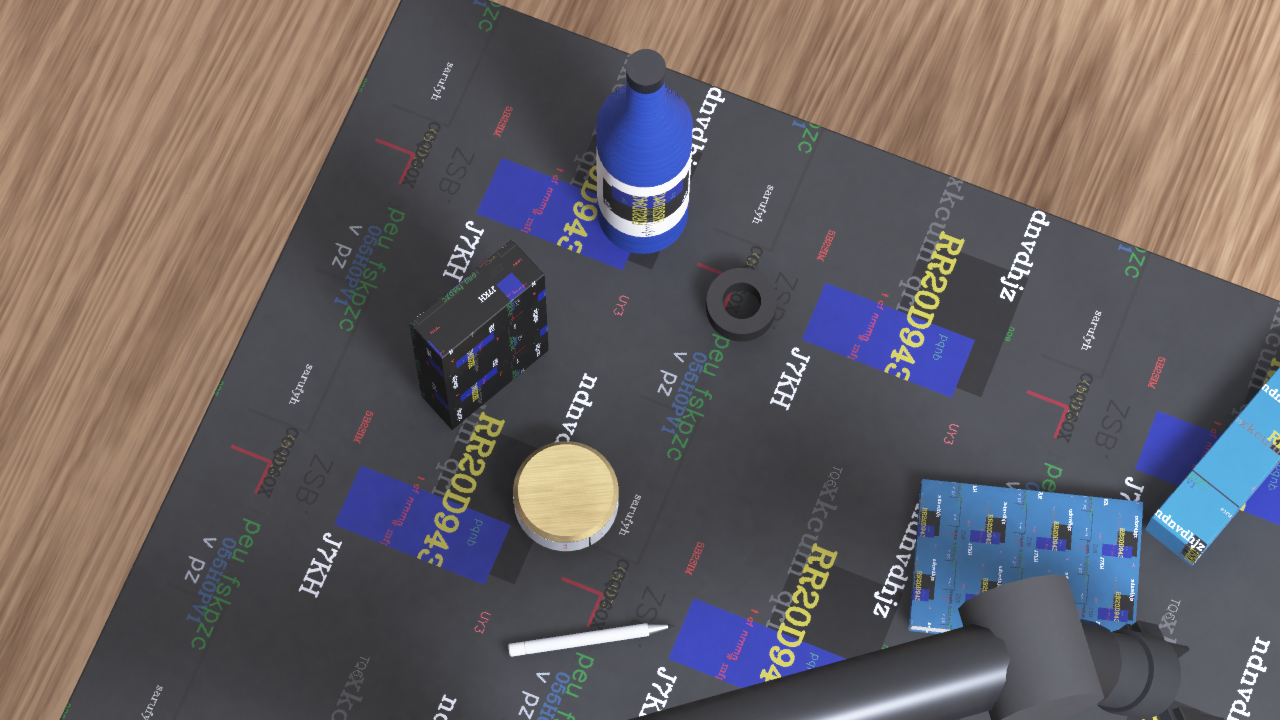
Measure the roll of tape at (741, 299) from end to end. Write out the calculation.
True size ≈ 6.2 cm
Edges: (741, 268), (741, 341)
Size in the image = 341 - 268 = 73 px
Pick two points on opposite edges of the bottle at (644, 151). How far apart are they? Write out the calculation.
True size ≈ 7.4 cm
Edges: (597, 151), (691, 151)
Size in the image = 691 - 597 = 94 px
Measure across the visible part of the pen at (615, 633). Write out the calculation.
True size ≈ 13.3 cm
Edges: (509, 650), (674, 625)
Size in the image = √((674 - 509)² + (650 - 625)²) = 167 px
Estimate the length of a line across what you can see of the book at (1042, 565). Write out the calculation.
True size ≈ 18.0 cm
Edges: (915, 555), (1138, 573)
Size in the image = √((1138 - 915)² + (573 - 555)²) = 224 px
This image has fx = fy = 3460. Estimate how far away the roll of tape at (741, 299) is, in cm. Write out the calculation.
Depth = focal length · true size / size in the image = 3460 · 6.2 / 73 = 293.9 cm
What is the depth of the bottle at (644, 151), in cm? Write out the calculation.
Depth = focal length · true size / size in the image = 3460 · 7.4 / 94 = 272.4 cm
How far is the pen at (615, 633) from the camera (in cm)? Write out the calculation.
Depth = focal length · true size / size in the image = 3460 · 13.3 / 167 = 275.6 cm
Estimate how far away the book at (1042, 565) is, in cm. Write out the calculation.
Depth = focal length · true size / size in the image = 3460 · 18.0 / 224 = 278.0 cm
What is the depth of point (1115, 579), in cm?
277.4
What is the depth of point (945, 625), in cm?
276.1
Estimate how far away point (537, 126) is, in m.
2.916
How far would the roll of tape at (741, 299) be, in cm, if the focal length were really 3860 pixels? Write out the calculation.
Depth = focal length · true size / size in the image = 3860 · 6.2 / 73 = 327.8 cm
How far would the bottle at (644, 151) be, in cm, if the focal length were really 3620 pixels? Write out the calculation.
Depth = focal length · true size / size in the image = 3620 · 7.4 / 94 = 285.0 cm
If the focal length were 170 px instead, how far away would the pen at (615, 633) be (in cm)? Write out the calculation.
Depth = focal length · true size / size in the image = 170 · 13.3 / 167 = 13.5 cm
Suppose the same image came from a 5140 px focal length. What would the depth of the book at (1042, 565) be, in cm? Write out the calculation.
Depth = focal length · true size / size in the image = 5140 · 18.0 / 224 = 413.0 cm
